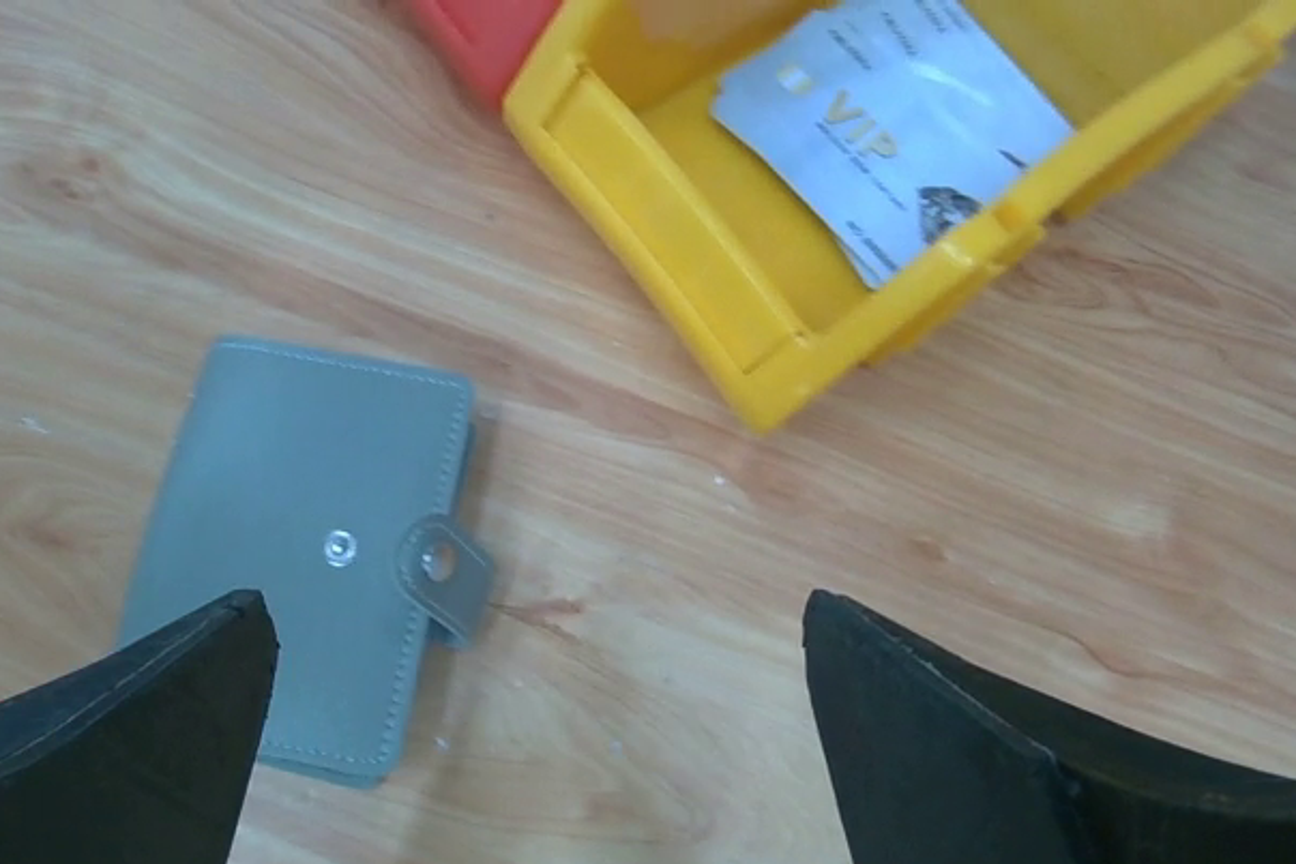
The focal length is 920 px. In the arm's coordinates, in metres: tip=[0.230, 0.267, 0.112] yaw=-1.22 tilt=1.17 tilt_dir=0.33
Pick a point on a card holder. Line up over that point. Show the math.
Card holder: at (322, 449)
Spot straight below the gripper: (506, 685)
Gap right in the picture ~ -0.047 m
Gap up in the picture ~ 0.058 m
Picture right, in the arm's axes = (cos(yaw), sin(yaw)) = (cos(-1.22), sin(-1.22)) = (0.344, -0.939)
Picture up, in the arm's axes = (-sin(yaw), cos(yaw)) = (0.939, 0.344)
Move = gap right * picture right + gap up * picture up = -0.047 * (0.344, -0.939) + 0.058 * (0.939, 0.344) = (0.038, 0.064) m
Goal = tip + move = (0.230, 0.267) + (0.038, 0.064) = (0.268, 0.331) m
Length of the move = sqrt(0.038**2 + 0.064**2) = 0.074 m
Lined up to begin with (within 0.02 m)? 0.074 >= 0.02, so no
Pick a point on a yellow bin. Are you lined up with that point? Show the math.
Yellow bin: at (784, 326)
Spot straight below the gripper: (506, 685)
Gap right in the picture ~ 0.069 m
Gap up in the picture ~ 0.084 m
Picture right, in the arm's axes = (cos(yaw), sin(yaw)) = (cos(-1.22), sin(-1.22)) = (0.344, -0.939)
Picture up, in the arm's axes = (-sin(yaw), cos(yaw)) = (0.939, 0.344)
Move = gap right * picture right + gap up * picture up = 0.069 * (0.344, -0.939) + 0.084 * (0.939, 0.344) = (0.103, -0.036) m
Goal = tip + move = (0.230, 0.267) + (0.103, -0.036) = (0.333, 0.231) m
Length of the move = sqrt(0.103**2 + (-0.036)**2) = 0.109 m
Lined up (within 0.02 m)? 0.109 >= 0.02, so no
